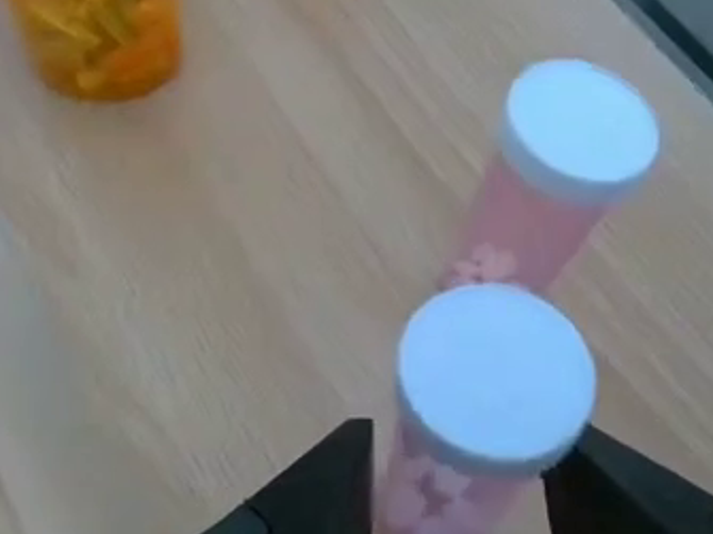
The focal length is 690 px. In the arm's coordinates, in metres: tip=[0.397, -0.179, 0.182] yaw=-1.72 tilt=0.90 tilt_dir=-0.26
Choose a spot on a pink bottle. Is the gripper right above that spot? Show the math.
Pink bottle: at (477, 432)
Going straight down, the gripper lands at: (463, 445)
Error right in the image ≈ -0.004 m
Error up in the image ≈ -0.008 m
Image right, in the arm's axes = (cos(yaw), sin(yaw)) = (cos(-1.72), sin(-1.72)) = (-0.149, -0.989)
Image up, in the arm's axes = (-sin(yaw), cos(yaw)) = (0.989, -0.149)
Move = error right × image right + error up × image up = -0.004 × (-0.149, -0.989) + (-0.008) × (0.989, -0.149) = (-0.007, 0.005) m
Goal = tip + move = (0.397, -0.179) + (-0.007, 0.005) = (0.390, -0.174) m
Distance to move = √((-0.007)² + 0.005²) = 0.009 m
Lined up (within 0.02 m)? 0.009 < 0.02, so yes
